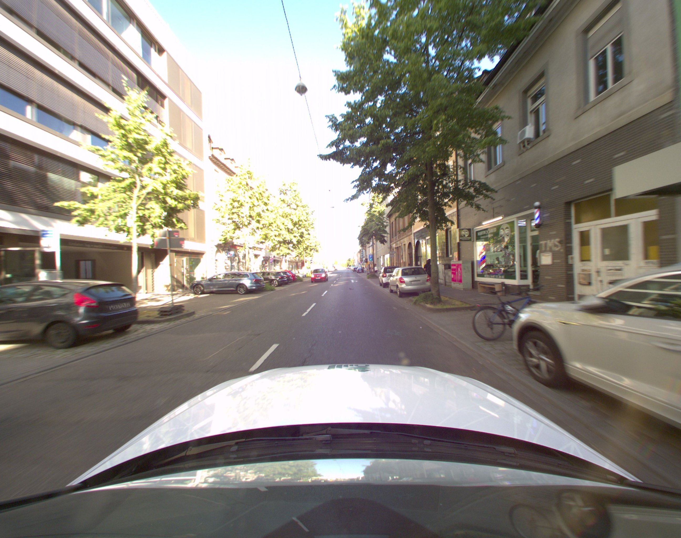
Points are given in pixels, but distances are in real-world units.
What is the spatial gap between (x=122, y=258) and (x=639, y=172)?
25.0 metres

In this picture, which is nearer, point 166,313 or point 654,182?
point 654,182

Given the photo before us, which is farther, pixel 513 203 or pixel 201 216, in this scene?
pixel 201 216

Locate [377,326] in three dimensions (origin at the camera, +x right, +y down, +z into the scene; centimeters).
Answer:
(85, 151, 665)

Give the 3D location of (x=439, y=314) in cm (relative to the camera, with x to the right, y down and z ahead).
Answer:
(287, 142, 777)

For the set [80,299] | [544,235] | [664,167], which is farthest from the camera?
[544,235]

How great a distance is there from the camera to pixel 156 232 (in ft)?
31.8

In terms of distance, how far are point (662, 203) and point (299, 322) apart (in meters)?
8.58

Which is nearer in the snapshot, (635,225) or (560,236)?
(635,225)

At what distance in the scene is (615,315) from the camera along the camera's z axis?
2.34 metres

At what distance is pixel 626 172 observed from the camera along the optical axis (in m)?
4.67

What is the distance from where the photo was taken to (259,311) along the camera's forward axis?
31.3ft

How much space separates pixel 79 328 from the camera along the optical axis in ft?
18.3

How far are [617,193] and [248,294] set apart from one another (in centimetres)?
1608

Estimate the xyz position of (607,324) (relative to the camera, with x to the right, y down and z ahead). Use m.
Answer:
(2.44, 0.52, 2.37)

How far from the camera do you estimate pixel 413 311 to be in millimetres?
8905

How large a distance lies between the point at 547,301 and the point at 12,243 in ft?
55.5

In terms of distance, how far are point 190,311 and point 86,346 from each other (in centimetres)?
369

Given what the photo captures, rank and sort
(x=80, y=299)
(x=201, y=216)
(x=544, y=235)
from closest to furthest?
(x=80, y=299)
(x=544, y=235)
(x=201, y=216)

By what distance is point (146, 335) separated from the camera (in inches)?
259

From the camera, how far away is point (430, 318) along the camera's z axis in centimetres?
746

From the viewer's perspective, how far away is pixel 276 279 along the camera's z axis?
75.0ft

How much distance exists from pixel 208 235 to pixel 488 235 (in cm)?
2189
